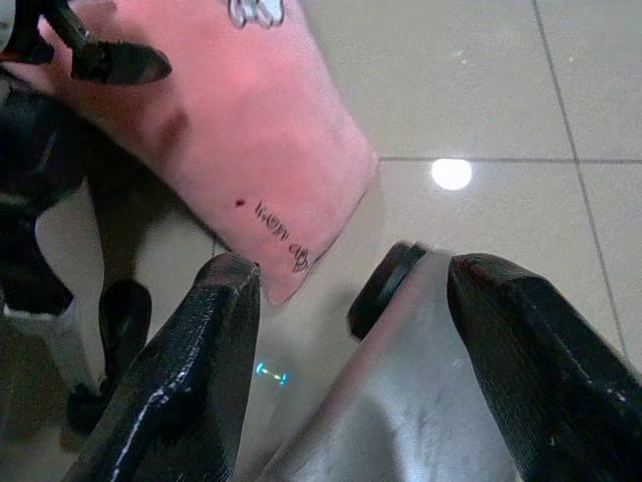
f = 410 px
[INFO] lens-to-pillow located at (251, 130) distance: 403 millimetres
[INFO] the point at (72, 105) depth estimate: 348 millimetres
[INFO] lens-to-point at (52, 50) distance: 223 millimetres
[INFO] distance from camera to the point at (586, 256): 578 millimetres
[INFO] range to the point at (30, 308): 379 millimetres
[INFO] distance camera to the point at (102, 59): 232 millimetres
